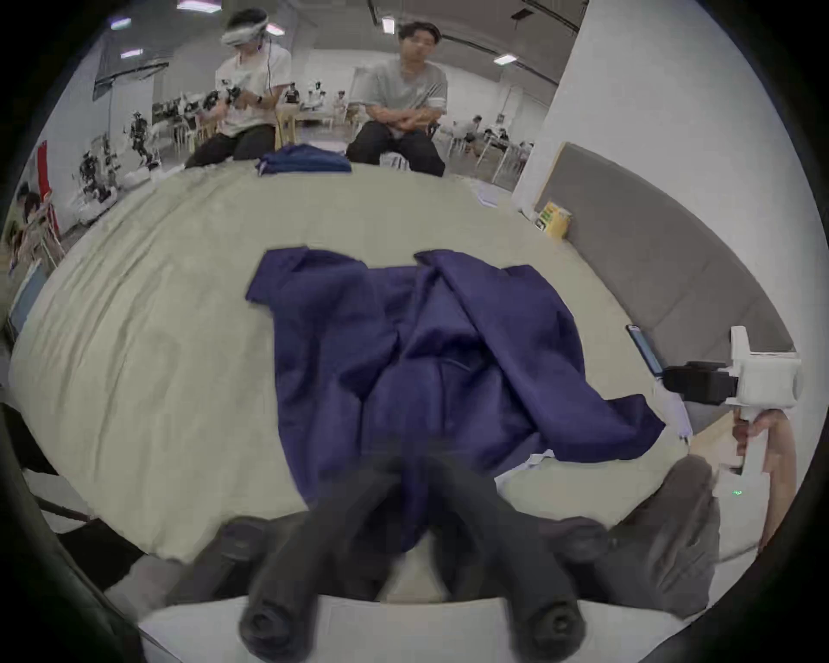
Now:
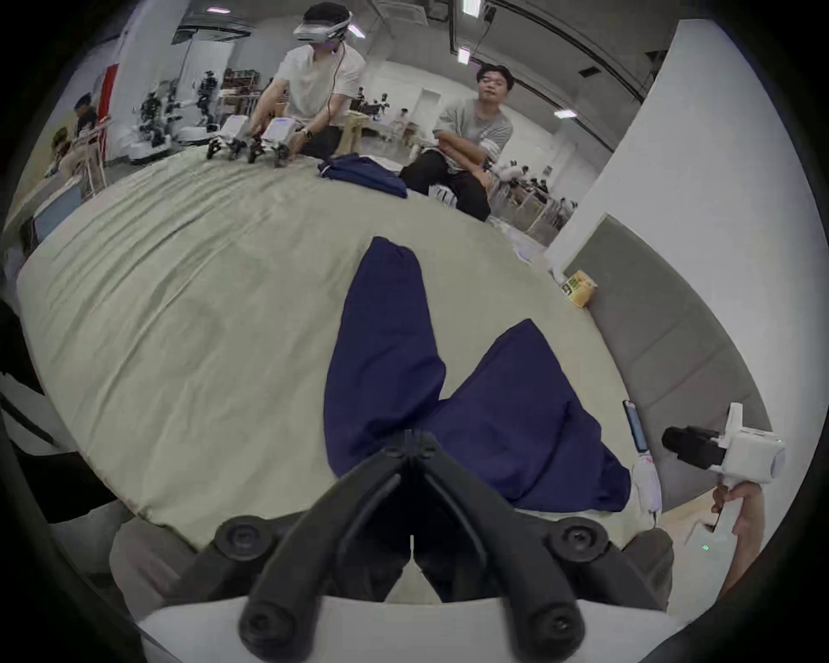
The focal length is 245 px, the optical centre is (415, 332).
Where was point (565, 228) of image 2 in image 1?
[527, 167]
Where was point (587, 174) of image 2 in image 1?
[538, 111]
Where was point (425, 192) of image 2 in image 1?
[376, 162]
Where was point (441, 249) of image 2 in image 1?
[394, 211]
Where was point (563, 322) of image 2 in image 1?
[542, 257]
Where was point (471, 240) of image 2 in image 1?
[427, 196]
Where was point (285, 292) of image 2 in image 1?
[233, 296]
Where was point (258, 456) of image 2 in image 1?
[233, 468]
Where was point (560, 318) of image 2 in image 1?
[538, 254]
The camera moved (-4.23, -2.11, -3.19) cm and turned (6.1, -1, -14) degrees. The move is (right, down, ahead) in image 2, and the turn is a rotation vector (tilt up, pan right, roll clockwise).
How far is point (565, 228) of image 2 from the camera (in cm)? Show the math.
Same point in image 1: (527, 167)
Lens distortion: too large to triangulate
Depth ≈ 131.0 cm
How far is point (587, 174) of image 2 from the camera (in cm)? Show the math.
Same point in image 1: (538, 111)
Lens distortion: too large to triangulate
Depth ≈ 497.8 cm
